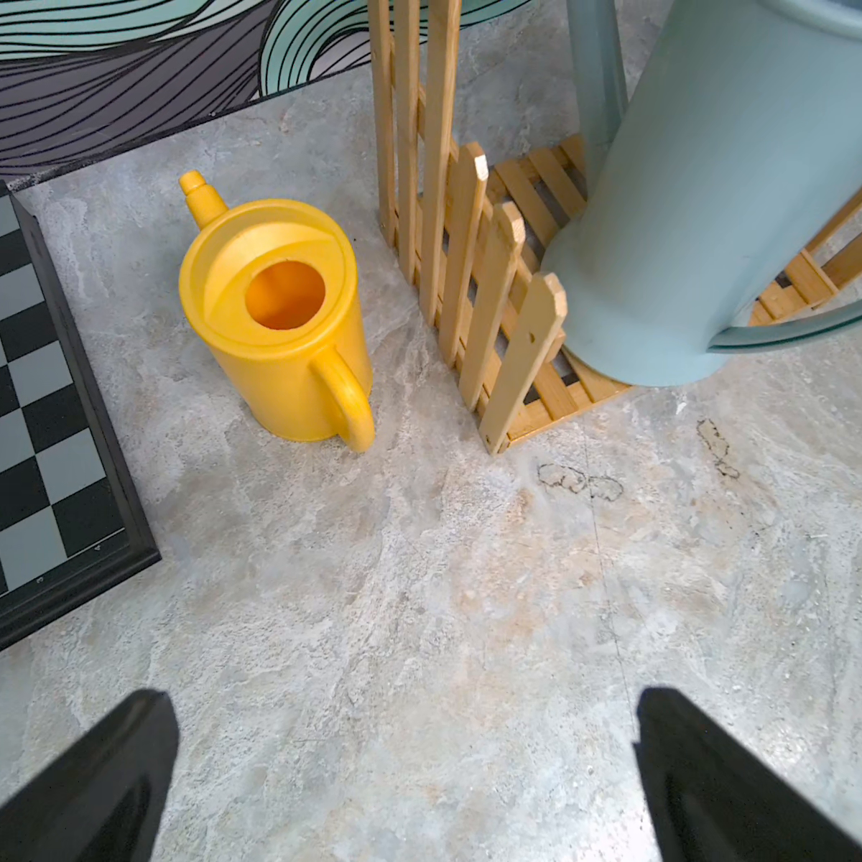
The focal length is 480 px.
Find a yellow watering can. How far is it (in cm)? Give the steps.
Location: (270, 274)
Edges: (190, 324), (358, 299)
Size in the image = sqrt((358 - 190)^2 + (324 - 299)^2) = 170 px
True size: about 8.7 cm
Distance from the camera = focal length * true size / size in the image = 480 * 8.7 / 170 = 24.6 cm
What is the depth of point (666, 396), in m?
0.360
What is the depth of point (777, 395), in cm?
36.0
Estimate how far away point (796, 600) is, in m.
0.314
